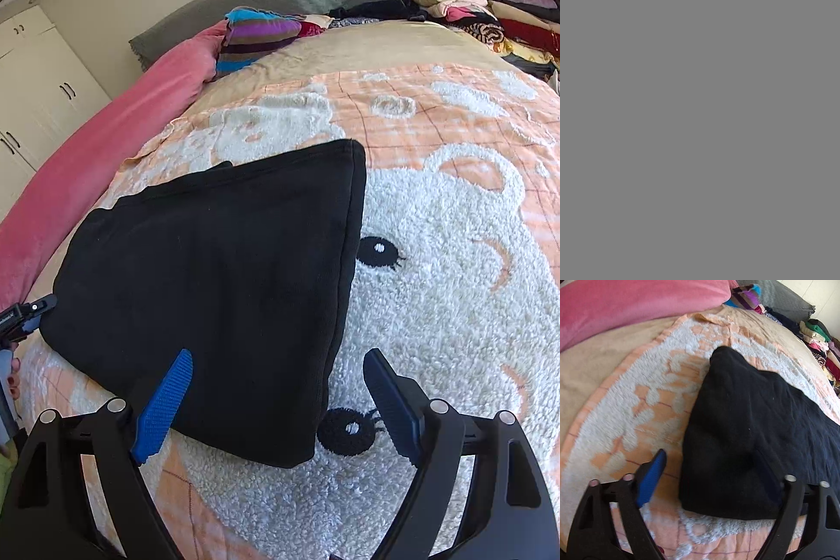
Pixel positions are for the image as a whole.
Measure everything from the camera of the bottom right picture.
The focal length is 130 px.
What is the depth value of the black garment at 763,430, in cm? 12.6 cm
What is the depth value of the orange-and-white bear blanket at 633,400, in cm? 14.6 cm
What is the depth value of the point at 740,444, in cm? 10.5 cm
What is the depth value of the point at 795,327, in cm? 103.1 cm
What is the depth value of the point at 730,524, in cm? 10.1 cm
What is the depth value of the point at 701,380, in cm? 18.7 cm
